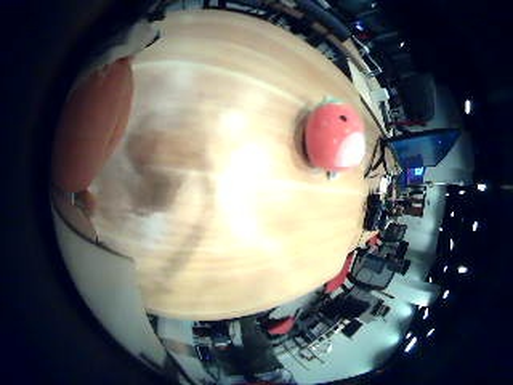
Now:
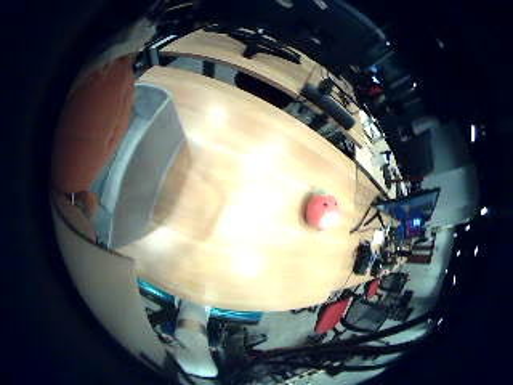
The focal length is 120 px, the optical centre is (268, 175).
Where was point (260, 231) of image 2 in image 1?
[213, 194]
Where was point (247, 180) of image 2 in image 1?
[171, 93]
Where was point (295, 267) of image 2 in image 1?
[298, 244]
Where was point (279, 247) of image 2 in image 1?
[263, 219]
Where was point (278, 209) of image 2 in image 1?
[245, 140]
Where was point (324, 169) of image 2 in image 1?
[320, 80]
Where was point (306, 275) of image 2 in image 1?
[317, 250]
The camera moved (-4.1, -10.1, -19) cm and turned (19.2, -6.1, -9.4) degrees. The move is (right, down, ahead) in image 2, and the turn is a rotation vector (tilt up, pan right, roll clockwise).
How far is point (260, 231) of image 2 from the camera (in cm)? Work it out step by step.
In image 1: (213, 194)
Lens distortion: small
Without the rotation = (213, 194) rotated by (-19.2, 6.1, 9.4) degrees = (217, 228)
Parallax in x = 217 - 260 = -43 px
Pixels from centre = 217 - 268 = -51 px
Depth = (focal length * move right - pixels from centre * move ahead) / parallax = (120 * (-4.1) - (-51) * (-19)) / (-43) = (-492 - 969) / (-43) = -1461 / (-43) = 34.0 cm
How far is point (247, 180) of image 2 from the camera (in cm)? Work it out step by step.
In image 1: (171, 93)
Lens distortion: too large to triangulate
Depth: about 35.0 cm
